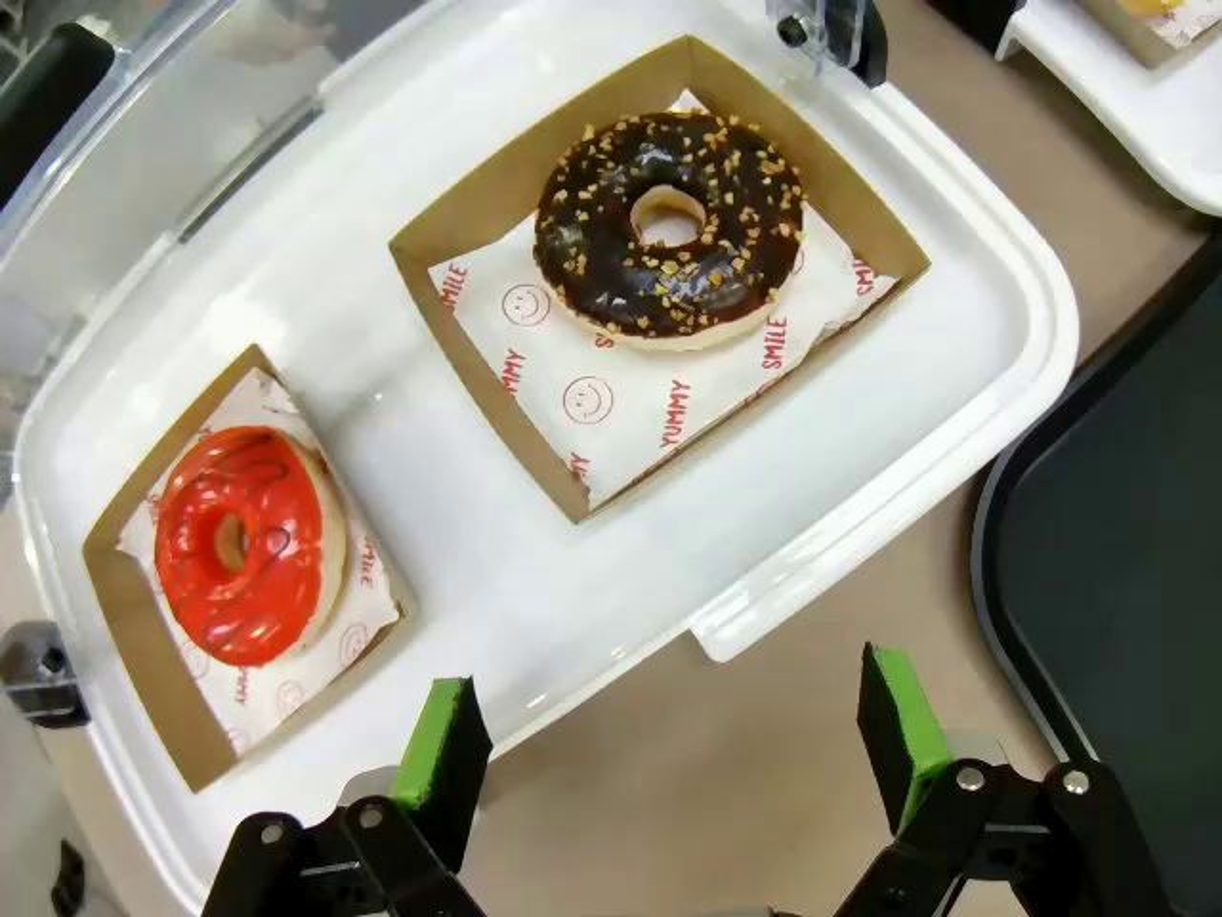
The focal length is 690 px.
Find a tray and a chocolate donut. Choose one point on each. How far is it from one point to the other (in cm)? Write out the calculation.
Tray: at (913, 400), depth ≈ 22.1 cm
Chocolate donut: at (655, 297), depth ≈ 21.2 cm
Difference in the image plane ≈ 9.5 cm
Depth difference = 22.1 − 21.2 = 0.9 cm
Distance = √(difference in the image plane² + depth difference²) = √(9.5² + 0.9²) = 9.5 cm
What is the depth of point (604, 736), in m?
0.236
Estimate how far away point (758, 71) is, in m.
0.249
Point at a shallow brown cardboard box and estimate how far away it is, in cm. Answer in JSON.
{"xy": [493, 199], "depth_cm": 24.4}
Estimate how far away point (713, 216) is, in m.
0.215
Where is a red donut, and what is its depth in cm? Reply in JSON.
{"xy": [252, 543], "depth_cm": 23.5}
